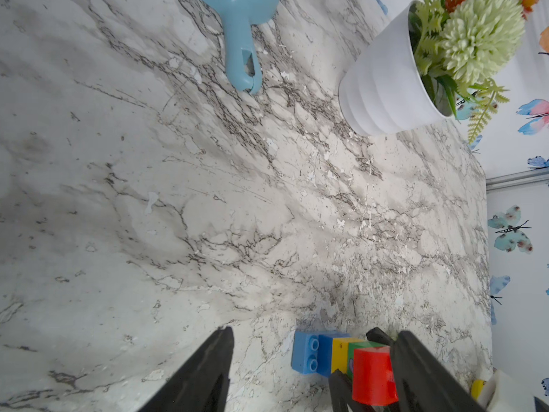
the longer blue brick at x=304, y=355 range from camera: 22 cm
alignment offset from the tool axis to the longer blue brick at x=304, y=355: 1 cm left, 13 cm down
